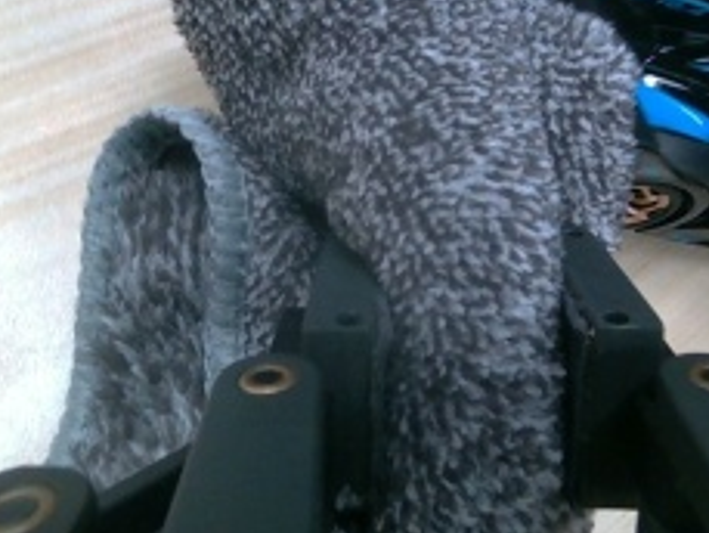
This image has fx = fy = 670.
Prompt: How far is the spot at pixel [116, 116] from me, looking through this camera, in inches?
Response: 5.3

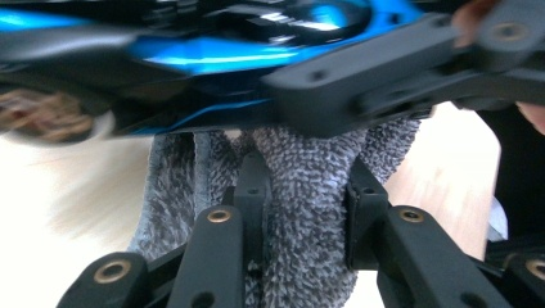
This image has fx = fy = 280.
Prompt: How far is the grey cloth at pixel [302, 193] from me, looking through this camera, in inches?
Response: 2.9

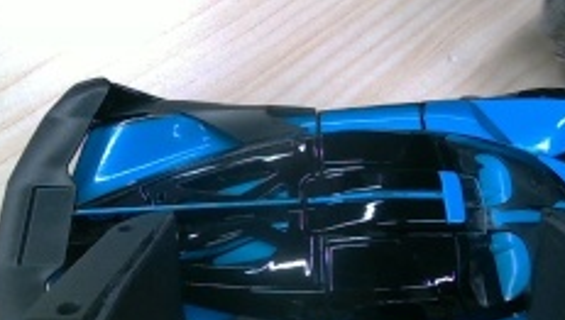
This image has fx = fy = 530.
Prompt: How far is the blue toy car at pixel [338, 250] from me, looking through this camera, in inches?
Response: 3.7

